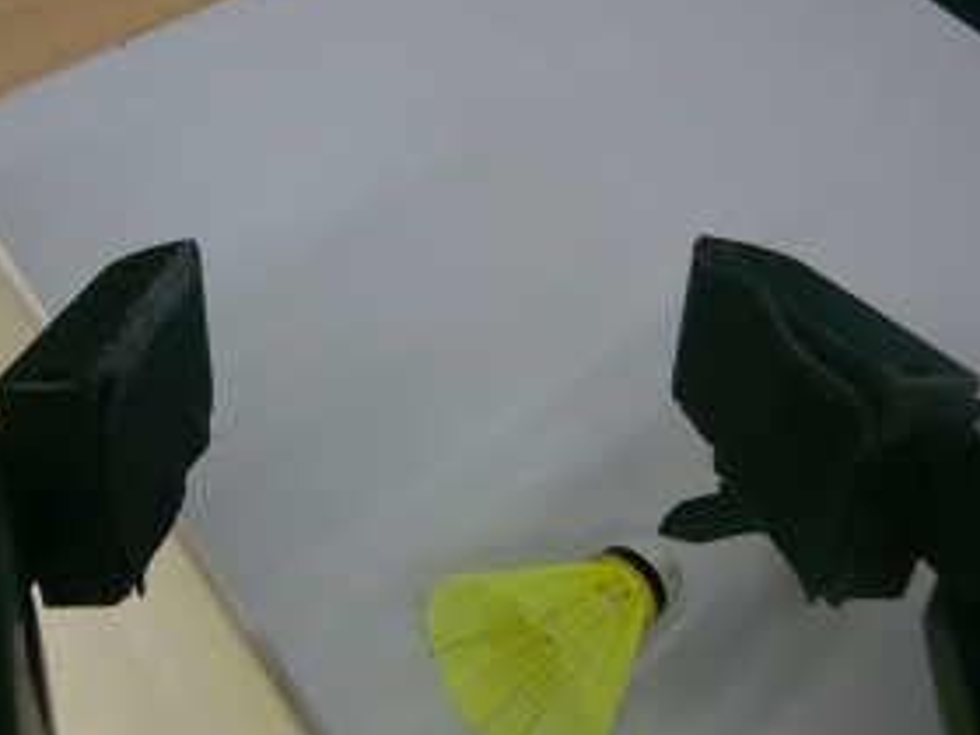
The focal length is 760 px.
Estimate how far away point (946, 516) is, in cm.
7.1
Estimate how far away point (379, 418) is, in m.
0.281
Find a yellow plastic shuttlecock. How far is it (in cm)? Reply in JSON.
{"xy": [512, 670], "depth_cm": 24.0}
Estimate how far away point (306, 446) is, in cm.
27.2
